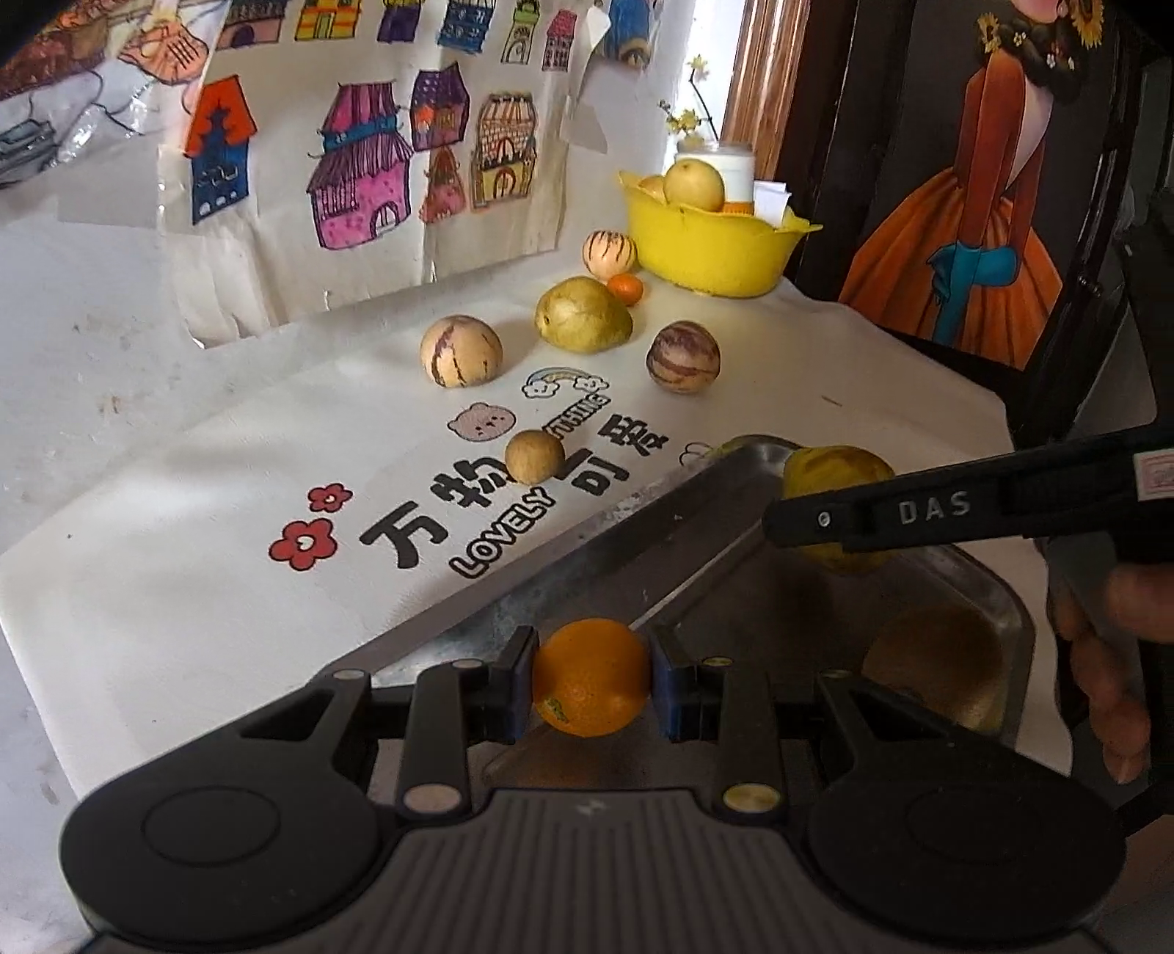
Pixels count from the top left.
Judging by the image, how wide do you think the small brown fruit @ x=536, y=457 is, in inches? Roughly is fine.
Around 1 in.

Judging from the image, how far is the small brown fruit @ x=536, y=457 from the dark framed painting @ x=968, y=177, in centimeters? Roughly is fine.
Around 98 cm.

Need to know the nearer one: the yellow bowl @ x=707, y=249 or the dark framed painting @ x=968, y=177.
The yellow bowl.

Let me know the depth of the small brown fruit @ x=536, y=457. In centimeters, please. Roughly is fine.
Around 26 cm.

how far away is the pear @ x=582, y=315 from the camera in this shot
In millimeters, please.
Around 348 mm.

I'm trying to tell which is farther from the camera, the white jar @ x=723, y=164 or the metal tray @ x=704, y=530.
The white jar.

